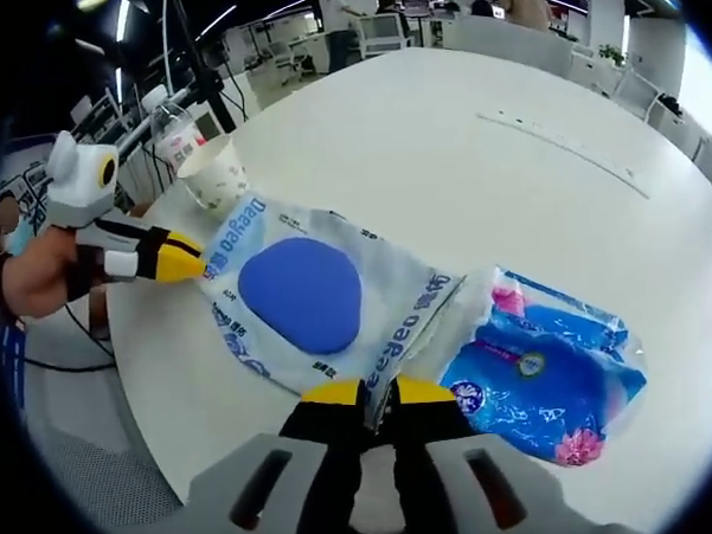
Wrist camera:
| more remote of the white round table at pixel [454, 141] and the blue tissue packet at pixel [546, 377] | The white round table. |
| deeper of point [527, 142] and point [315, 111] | Point [315, 111]. |
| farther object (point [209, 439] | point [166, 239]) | Point [166, 239]. |
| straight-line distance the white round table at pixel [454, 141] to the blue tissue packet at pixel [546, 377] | 262mm. |
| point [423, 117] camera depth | 299mm. |
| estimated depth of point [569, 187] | 186mm. |
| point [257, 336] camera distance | 170mm. |
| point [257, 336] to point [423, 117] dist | 335mm. |
